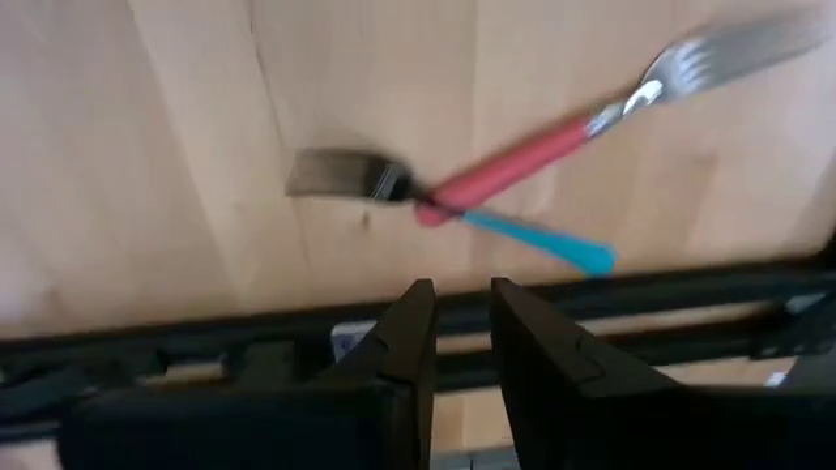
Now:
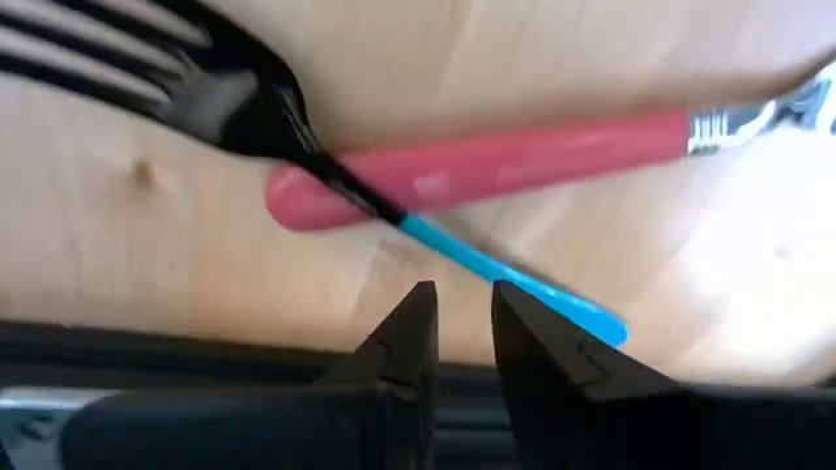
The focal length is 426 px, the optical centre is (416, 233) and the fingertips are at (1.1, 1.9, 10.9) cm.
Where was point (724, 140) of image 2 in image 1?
[608, 124]
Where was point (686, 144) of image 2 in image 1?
[589, 134]
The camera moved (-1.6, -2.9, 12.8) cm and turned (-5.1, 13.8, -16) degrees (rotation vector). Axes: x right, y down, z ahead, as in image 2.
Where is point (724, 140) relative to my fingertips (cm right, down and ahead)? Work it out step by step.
Match in image 1: (608, 124)
Lens distortion: small
Without the rotation = (608, 124) rotated by (5.1, -13.8, 16) degrees = (524, 134)
Disparity in x = 524 - 724 = -200 px
Pixels from centre = 524 - 416 = 108 px
Depth = (focal length × move right - pixels from centre × move ahead) / disparity = (426 × (-1.6) - 108 × 12.8) / (-200) = (-681.6 - 1382.4) / (-200) = -2064 / (-200) = 10.3 cm
Right of the camera = (x - centre x) × depth / focal length = (724 - 416) × 10.3 / 426 = 7.4 cm
Down from the camera = (y - centre y) × depth / focal length = (140 - 233) × 10.3 / 426 = -2.2 cm
Offset = (right, down, depth) - fingertips = (7.4, -2.2, 10.3) - (1.1, 1.9, 10.9) = (6.3, -4.1, -0.6) cm
Is that point where the fingertips would close? no
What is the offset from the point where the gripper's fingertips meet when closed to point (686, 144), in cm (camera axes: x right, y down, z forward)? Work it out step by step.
Match in image 1: (589, 134)
Lens distortion: small
Without the rotation = (589, 134) rotated by (5.1, -13.8, 16) degrees = (506, 138)
Disparity in x = 506 - 686 = -180 px
Pixels from centre = 506 - 416 = 90 px
Depth = (focal length × move right - pixels from centre × move ahead) / disparity = (426 × (-1.6) - 90 × 12.8) / (-180) = (-681.6 - 1152) / (-180) = -1833.6 / (-180) = 10.2 cm
Right of the camera = (x - centre x) × depth / focal length = (686 - 416) × 10.2 / 426 = 6.5 cm
Down from the camera = (y - centre y) × depth / focal length = (144 - 233) × 10.2 / 426 = -2.1 cm
Offset = (right, down, depth) - fingertips = (6.5, -2.1, 10.2) - (1.1, 1.9, 10.9) = (5.4, -4.0, -0.7) cm
Is that point where the fingertips would close? no
